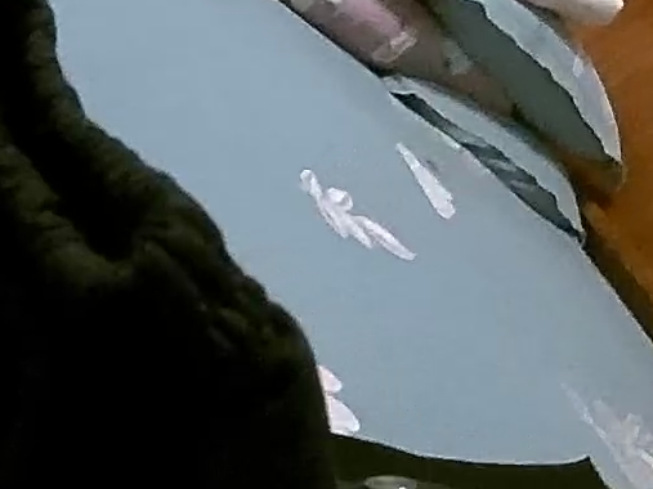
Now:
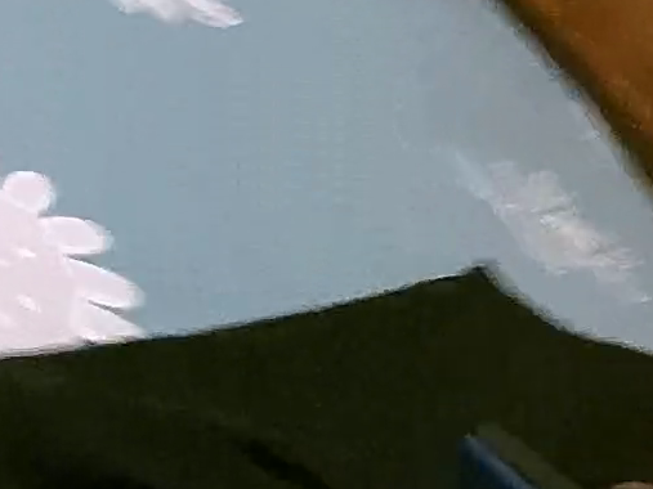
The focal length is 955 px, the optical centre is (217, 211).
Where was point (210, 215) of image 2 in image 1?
[403, 388]
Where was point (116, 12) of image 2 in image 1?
[333, 234]
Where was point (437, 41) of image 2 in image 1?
[557, 299]
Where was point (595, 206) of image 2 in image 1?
out of view
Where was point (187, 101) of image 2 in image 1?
[384, 308]
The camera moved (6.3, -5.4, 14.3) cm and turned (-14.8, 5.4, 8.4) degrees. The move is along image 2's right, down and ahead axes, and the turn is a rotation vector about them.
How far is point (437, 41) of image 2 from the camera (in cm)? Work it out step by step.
Match in image 1: (557, 299)
Lens distortion: too large to triangulate
Estimated depth ≈ 89.8 cm
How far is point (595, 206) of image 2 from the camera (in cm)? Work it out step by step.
Match in image 1: out of view, so can't triangulate
Estimated depth ≈ 83.6 cm
